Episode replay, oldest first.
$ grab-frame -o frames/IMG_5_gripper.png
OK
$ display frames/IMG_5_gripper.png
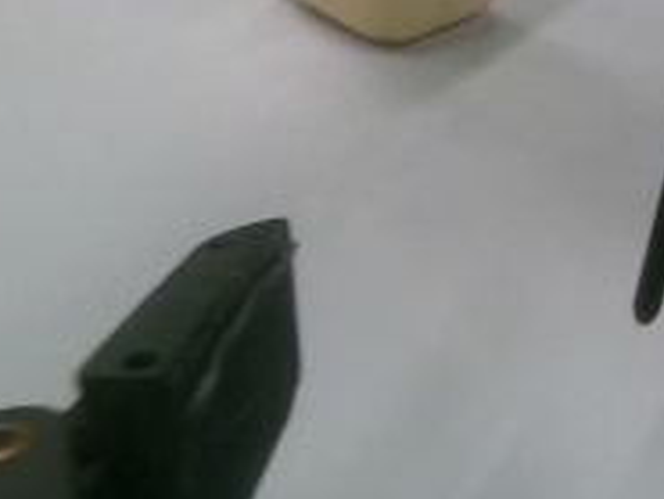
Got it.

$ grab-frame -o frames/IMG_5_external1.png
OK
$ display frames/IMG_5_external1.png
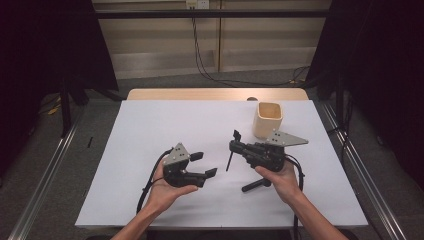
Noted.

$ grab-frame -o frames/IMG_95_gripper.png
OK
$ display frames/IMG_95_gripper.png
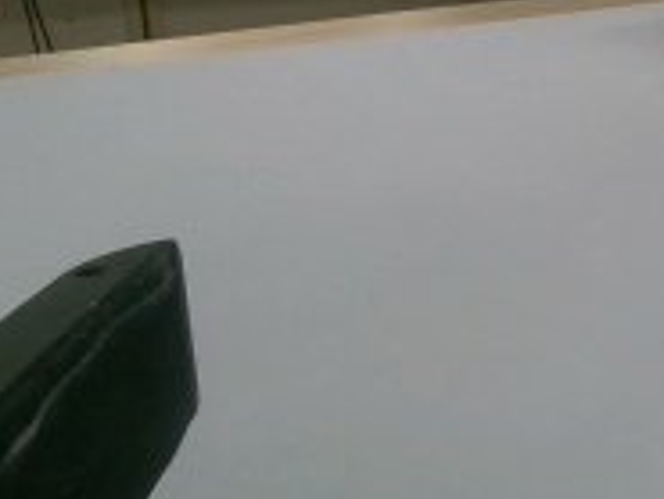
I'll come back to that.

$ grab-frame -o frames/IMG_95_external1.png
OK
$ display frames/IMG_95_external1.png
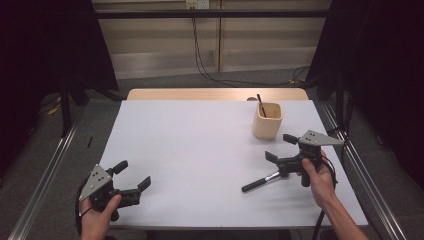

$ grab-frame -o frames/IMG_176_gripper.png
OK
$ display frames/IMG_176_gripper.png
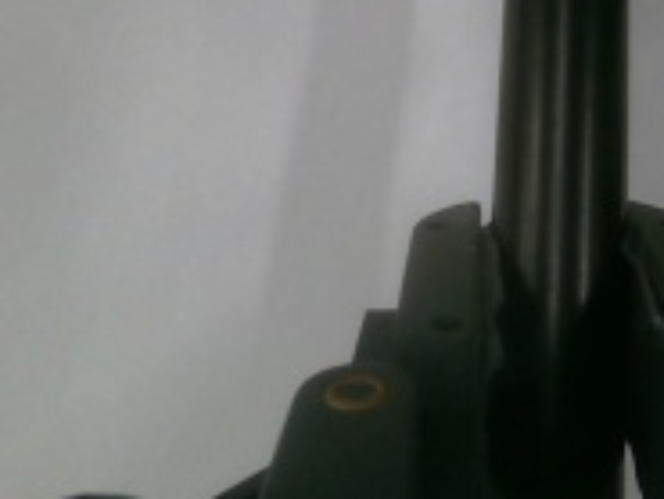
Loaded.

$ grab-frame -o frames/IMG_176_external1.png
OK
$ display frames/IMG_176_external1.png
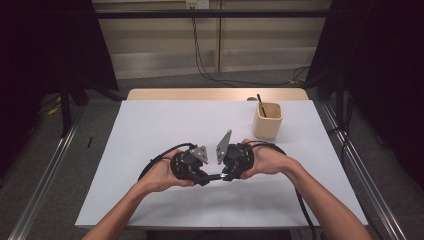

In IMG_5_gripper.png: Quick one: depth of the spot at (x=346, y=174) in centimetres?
26.5cm

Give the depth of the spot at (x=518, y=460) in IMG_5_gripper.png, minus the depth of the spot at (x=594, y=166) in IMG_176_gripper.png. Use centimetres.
9.9cm

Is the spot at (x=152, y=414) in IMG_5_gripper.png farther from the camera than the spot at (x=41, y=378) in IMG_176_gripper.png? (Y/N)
N

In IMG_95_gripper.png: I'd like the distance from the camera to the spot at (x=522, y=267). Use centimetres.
28.8cm

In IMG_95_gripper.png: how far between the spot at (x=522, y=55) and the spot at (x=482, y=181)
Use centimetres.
17.5cm

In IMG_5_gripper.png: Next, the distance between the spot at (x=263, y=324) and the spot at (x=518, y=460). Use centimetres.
11.8cm

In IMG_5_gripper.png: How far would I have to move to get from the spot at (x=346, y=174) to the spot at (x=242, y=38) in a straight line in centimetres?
9.9cm

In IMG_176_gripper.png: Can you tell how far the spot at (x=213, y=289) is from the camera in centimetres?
14.8cm

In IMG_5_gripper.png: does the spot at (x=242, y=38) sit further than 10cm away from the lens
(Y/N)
Y

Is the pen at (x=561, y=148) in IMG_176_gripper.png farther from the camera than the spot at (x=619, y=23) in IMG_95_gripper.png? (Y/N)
N

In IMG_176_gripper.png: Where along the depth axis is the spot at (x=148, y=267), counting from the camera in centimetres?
15.0cm

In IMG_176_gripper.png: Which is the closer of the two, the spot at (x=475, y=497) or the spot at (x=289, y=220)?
the spot at (x=475, y=497)

